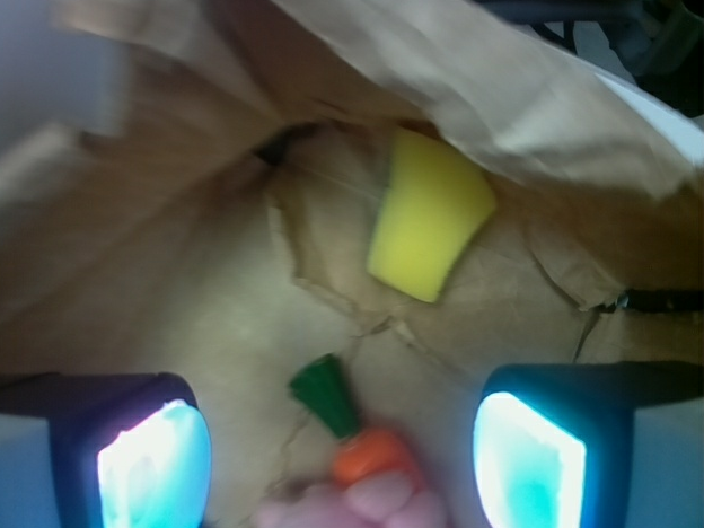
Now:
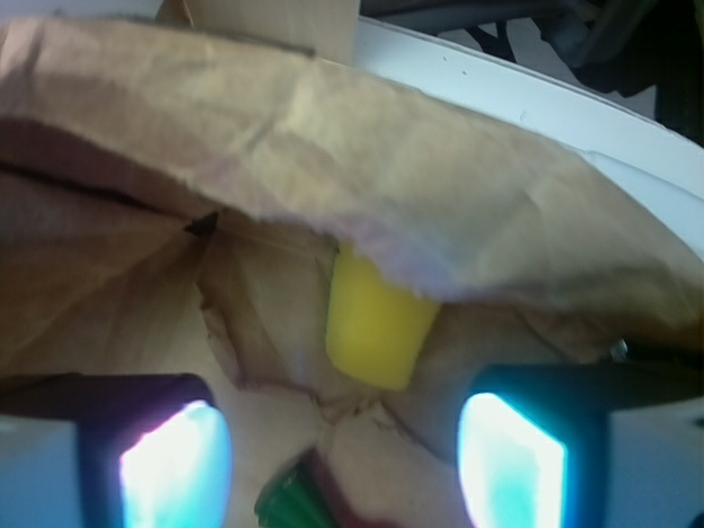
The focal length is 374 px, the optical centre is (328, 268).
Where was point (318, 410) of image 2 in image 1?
[350, 321]
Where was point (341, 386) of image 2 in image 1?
[372, 303]
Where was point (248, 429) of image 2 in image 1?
[289, 327]
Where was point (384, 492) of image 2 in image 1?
[396, 399]
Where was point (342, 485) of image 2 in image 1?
[361, 387]
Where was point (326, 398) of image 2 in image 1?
[358, 312]
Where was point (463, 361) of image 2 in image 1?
[481, 299]
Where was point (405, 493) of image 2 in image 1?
[415, 404]
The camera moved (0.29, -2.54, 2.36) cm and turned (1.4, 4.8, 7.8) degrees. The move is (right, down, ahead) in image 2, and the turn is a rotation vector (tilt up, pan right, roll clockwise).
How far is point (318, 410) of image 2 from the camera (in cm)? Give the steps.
Match in image 1: (350, 321)
Lens distortion: small
Without the rotation = (350, 321) rotated by (-1.4, -4.8, -7.8) degrees = (326, 329)
Disparity in y = 329 - 410 = -81 px
Pixels from centre = 329 - 268 = 61 px
Depth = (focal length * move down - pixels from centre * move ahead) / disparity = (374 * (-2.54) - 61 * 2.36) / (-81) = (-949.96 - 143.96) / (-81) = -1093.92 / (-81) = 13.5 cm
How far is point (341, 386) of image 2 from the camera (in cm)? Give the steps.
Match in image 1: (372, 303)
Lens distortion: small
Without the rotation = (372, 303) rotated by (-1.4, -4.8, -7.8) degrees = (346, 308)
Disparity in y = 308 - 386 = -78 px
Pixels from centre = 308 - 268 = 40 px
Depth = (focal length * move down - pixels from centre * move ahead) / disparity = (374 * (-2.54) - 40 * 2.36) / (-78) = (-949.96 - 94.4) / (-78) = -1044.36 / (-78) = 13.4 cm
